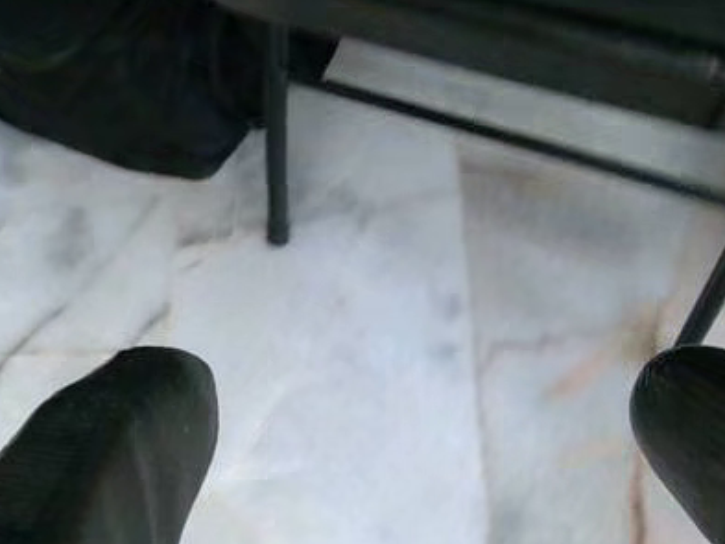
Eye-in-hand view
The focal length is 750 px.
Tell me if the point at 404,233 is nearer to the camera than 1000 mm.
Yes.

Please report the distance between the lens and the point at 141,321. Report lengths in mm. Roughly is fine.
793 mm.

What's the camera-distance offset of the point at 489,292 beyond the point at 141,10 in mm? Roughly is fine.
110 mm.

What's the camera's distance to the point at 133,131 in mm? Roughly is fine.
773 mm.

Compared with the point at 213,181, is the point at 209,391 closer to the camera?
Yes.

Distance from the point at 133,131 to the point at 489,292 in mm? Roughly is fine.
393 mm.

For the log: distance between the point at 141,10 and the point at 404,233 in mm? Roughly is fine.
318 mm.

